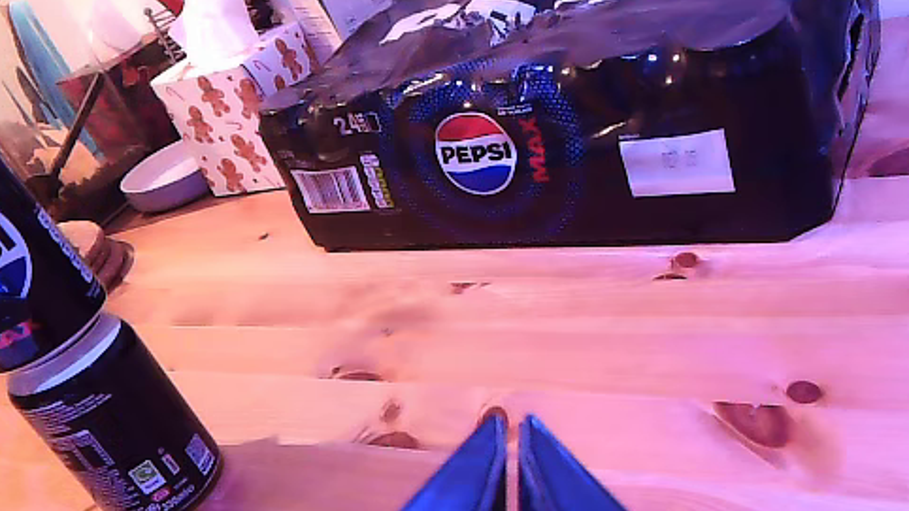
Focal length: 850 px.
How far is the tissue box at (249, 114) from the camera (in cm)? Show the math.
True span: about 12.0 cm
Opposite edges: (231, 66), (278, 187)
Span in the image = sqrt((278 - 231)^2 + (187 - 66)^2) = 130 px
Depth = focal length * true span / span in the image = 850 * 12.0 / 130 = 78.5 cm
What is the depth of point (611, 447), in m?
0.398
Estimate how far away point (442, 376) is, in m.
0.487
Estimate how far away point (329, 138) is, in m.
0.594
